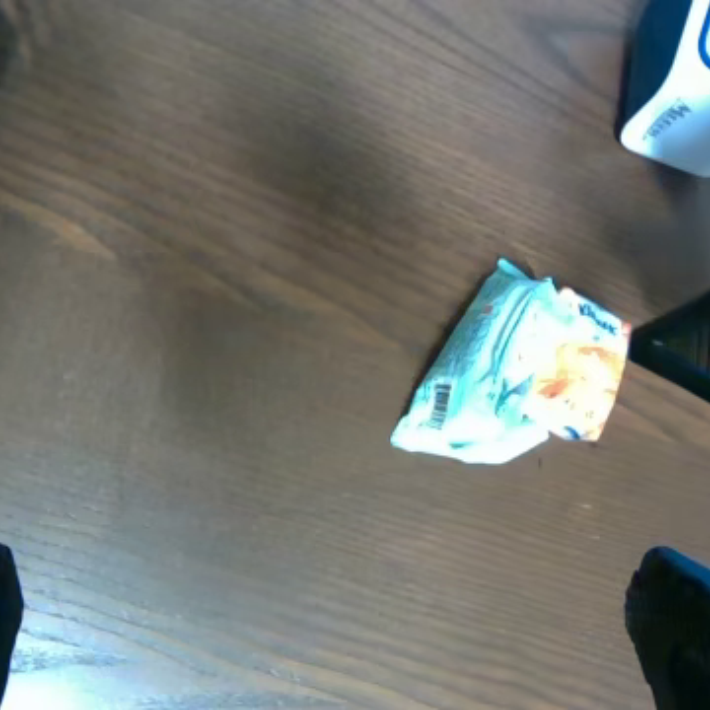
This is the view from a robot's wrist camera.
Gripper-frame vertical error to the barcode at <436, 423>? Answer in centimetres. 10.7 centimetres down
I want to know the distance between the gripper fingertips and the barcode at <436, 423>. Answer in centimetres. 24.9 centimetres
